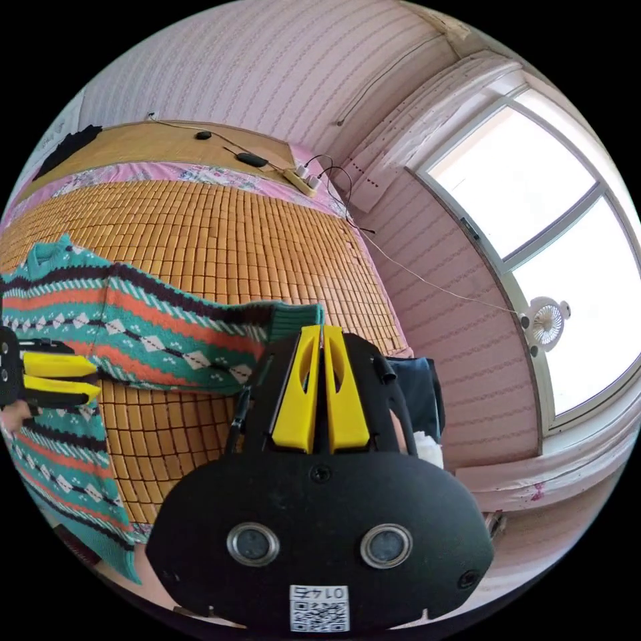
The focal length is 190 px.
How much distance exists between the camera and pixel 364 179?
3.726 ft

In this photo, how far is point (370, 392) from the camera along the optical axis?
0.240ft

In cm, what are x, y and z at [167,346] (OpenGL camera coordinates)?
(-24.7, -3.2, -23.7)

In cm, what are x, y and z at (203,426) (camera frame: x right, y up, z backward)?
(-18.8, -15.9, -23.8)

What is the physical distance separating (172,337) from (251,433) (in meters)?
0.288

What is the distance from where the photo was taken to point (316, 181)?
0.693 metres

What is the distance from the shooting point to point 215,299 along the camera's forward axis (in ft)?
1.090

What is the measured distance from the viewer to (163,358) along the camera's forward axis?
229 mm

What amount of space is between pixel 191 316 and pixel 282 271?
25.4 cm

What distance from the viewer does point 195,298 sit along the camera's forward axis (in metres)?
0.288

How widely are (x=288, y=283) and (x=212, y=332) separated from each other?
22.8 centimetres

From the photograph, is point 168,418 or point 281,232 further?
point 281,232

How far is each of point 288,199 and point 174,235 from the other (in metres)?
0.456

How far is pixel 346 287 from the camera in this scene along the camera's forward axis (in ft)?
1.886

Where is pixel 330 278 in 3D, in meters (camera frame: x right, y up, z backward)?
(0.023, 0.145, -0.549)

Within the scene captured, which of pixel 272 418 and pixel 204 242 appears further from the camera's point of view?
pixel 204 242

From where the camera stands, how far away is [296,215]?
60.3 cm

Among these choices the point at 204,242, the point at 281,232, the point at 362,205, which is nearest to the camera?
the point at 204,242

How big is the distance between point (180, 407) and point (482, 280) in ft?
4.196

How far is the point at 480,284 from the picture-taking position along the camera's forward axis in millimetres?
789

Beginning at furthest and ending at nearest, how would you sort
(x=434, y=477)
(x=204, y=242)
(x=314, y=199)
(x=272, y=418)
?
(x=314, y=199)
(x=204, y=242)
(x=272, y=418)
(x=434, y=477)

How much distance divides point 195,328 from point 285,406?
286 mm
